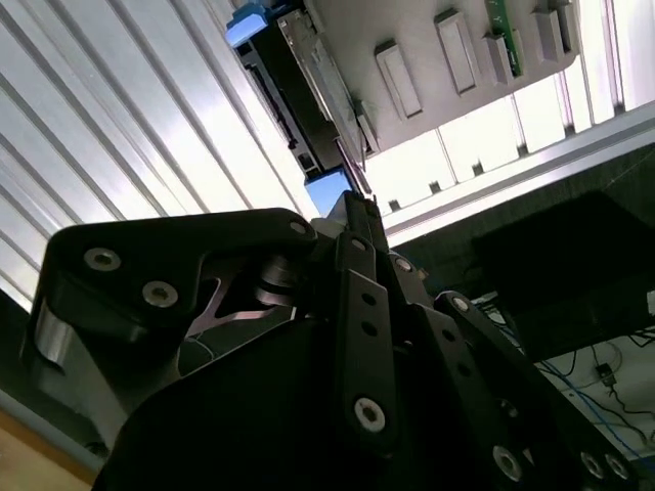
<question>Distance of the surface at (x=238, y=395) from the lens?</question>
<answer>Estimated at 6.6 cm.</answer>
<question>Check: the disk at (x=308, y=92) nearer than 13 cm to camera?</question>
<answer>nope</answer>
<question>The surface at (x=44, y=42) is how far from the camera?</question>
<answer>The depth is 30.5 cm.</answer>
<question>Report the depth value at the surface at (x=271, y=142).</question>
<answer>Somewhere near 34.6 cm.</answer>
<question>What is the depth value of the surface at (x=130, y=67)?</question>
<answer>Roughly 31.3 cm.</answer>
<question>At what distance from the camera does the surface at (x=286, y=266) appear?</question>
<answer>I'd estimate 11.2 cm.</answer>
